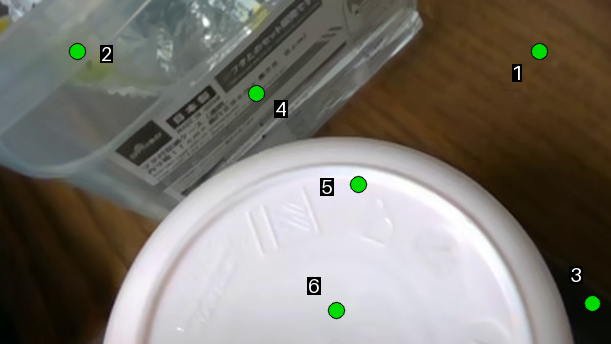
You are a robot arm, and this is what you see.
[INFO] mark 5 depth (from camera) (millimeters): 72
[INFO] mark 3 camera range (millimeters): 130
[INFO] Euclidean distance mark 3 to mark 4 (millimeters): 104
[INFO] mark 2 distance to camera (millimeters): 79
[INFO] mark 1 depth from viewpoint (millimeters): 160
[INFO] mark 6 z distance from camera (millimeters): 68
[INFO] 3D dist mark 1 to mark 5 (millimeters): 120
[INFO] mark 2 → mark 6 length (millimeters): 54
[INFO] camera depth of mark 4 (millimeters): 126
